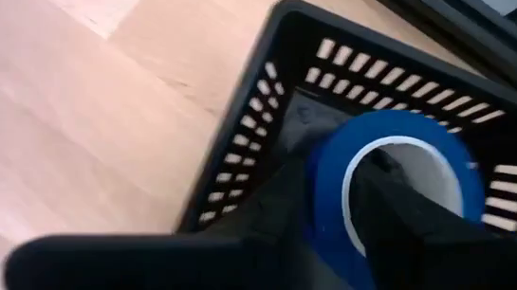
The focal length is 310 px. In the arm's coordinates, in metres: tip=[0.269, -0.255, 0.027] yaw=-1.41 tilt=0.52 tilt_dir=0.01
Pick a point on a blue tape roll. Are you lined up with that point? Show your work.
Blue tape roll: at (397, 131)
Going straight down, the gripper lands at: (330, 172)
Gap right in the picture ≈ 0.024 m
Gap up in the picture ≈ 0.014 m
Picture right, in the arm's axes = (cos(yaw), sin(yaw)) = (cos(-1.41), sin(-1.41)) = (0.160, -0.987)
Picture up, in the arm's axes = (-sin(yaw), cos(yaw)) = (0.987, 0.160)
Move = gap right * picture right + gap up * picture up = 0.024 * (0.160, -0.987) + 0.014 * (0.987, 0.160) = (0.018, -0.021) m
Target = tip + move = (0.269, -0.255) + (0.018, -0.021) = (0.287, -0.276) m
Length of the move = sqrt(0.018^2 + (-0.021)^2) = 0.028 m
Lined up (within 0.02 m)? 0.028 >= 0.02, so no
